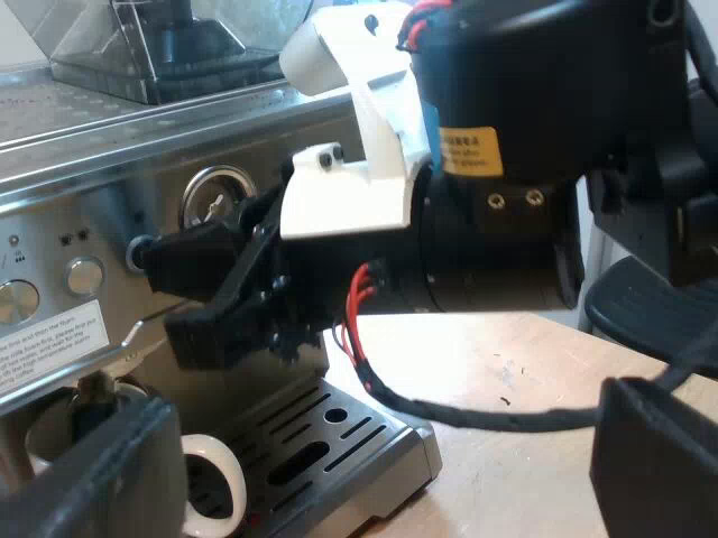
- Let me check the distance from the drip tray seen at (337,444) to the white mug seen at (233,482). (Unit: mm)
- Roughly 127 millimeters.
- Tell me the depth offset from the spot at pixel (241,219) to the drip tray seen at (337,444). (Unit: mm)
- Estimated 237 millimeters.
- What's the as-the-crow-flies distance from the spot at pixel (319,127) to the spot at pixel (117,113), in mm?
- That's roughly 104 millimeters.
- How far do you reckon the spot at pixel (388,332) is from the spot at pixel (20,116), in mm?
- My estimate is 478 millimeters.
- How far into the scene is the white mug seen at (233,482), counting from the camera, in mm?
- Around 403 millimeters.
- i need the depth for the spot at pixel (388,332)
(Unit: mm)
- About 765 millimeters.
